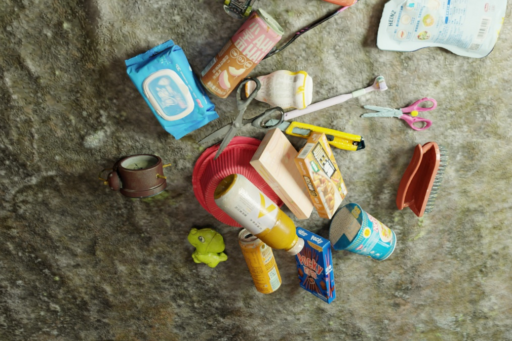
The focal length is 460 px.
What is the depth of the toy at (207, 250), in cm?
95.3
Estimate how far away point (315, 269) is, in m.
0.95
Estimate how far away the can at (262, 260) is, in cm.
96.1
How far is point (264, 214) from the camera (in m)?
0.79
